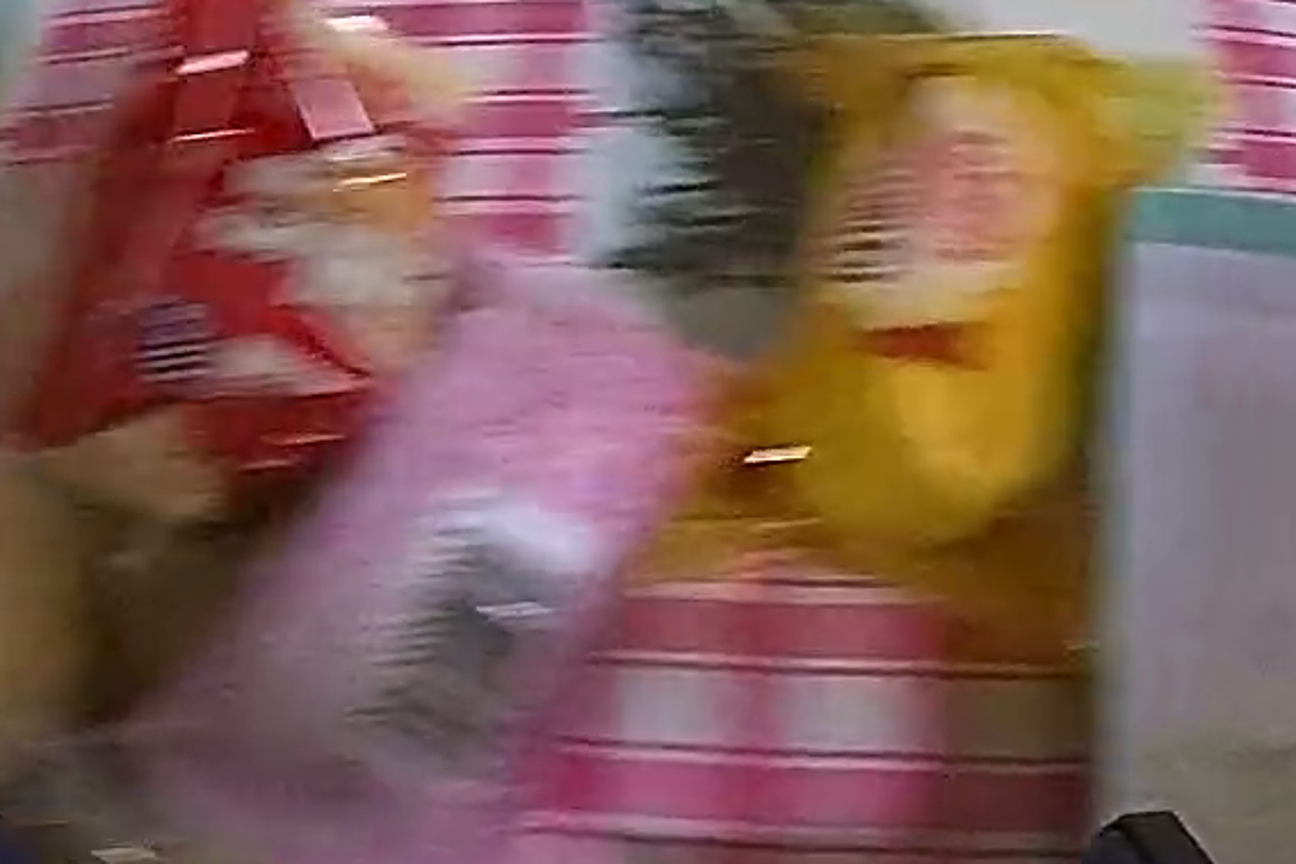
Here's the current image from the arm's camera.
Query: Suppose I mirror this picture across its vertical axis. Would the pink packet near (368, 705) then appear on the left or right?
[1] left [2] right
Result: 2
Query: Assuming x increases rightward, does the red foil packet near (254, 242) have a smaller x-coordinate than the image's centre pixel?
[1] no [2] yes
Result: 2
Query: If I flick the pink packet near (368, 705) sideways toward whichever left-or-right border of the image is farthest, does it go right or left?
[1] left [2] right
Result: 2
